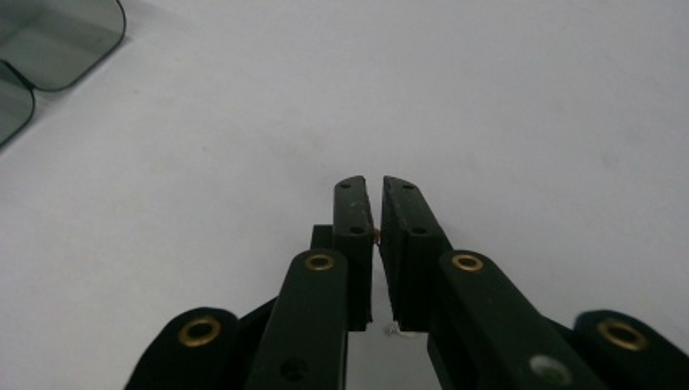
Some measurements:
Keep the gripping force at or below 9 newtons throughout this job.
Prompt: From where this photo was taken, how far away is the surface at [132, 75], in cm?
Response: 17.7 cm, roughly.

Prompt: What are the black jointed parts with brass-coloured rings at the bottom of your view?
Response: My gripper's fingers

Prompt: How far from the camera would you say the spot near [49, 41] is, in cm?
Response: About 18.5 cm.

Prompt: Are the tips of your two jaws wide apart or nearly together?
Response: Nearly together

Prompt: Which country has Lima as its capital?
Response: Peru

Prompt: How far from the camera would you say the surface at [168, 298] is, in cm?
Response: Depth: 12.4 cm.

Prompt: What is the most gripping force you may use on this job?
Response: I may use at most 9 newtons of gripping force.

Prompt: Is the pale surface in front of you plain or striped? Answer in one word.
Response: Plain

Prompt: Camera distance of the surface at [403, 106], in cm?
Response: About 16.3 cm from the camera.

